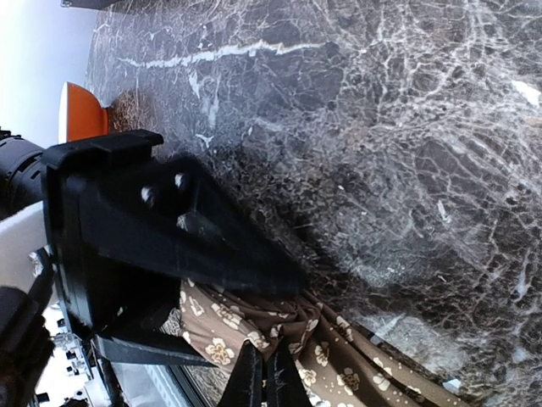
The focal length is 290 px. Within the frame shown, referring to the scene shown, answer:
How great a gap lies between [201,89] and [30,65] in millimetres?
554

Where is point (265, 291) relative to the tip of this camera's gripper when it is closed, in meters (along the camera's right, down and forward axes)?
(0.000, -0.023, 0.001)

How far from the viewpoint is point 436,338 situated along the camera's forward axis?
0.236 ft

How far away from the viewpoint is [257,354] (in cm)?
8.1

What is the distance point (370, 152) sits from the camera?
0.278 feet

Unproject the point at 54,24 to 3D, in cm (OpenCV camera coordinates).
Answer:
(-41.5, -35.8, 39.6)

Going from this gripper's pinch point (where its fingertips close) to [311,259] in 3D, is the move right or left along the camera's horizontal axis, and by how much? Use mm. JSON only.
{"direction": "right", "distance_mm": 18}

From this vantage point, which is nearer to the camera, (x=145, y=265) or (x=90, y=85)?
(x=145, y=265)

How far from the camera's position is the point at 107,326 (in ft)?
0.377

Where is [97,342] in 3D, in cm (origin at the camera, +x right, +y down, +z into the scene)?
(-7.7, 6.4, 10.9)

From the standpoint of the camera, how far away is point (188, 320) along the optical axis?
9.9 cm

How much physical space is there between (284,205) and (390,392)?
0.080 m

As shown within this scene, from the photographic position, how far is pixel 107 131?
308 mm

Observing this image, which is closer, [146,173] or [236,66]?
[146,173]

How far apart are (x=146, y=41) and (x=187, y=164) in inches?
6.38

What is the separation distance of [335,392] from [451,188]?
0.261 ft

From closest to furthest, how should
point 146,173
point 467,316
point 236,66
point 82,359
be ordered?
point 467,316 < point 146,173 < point 236,66 < point 82,359

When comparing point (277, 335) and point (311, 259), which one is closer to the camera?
point (277, 335)

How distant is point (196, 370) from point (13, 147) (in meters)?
0.206

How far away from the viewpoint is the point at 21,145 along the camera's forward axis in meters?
0.135

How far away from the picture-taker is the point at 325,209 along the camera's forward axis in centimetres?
10.0

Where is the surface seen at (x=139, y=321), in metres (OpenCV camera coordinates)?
(-0.059, 0.056, 0.121)

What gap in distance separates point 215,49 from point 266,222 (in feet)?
0.310

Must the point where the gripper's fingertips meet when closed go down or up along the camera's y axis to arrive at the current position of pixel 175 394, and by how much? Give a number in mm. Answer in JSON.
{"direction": "down", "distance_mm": 140}

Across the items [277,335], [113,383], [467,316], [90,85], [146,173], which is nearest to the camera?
[467,316]

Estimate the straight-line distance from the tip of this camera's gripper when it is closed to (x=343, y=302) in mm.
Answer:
33

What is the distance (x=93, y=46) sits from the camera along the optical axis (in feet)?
1.330
